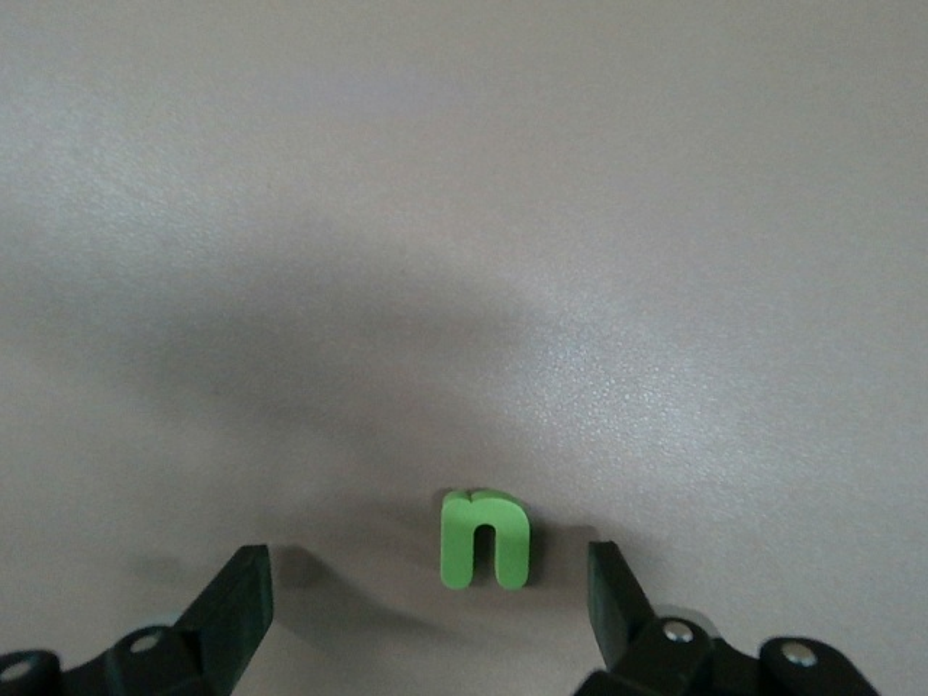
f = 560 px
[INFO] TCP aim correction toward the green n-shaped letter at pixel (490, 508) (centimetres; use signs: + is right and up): [2, 2]
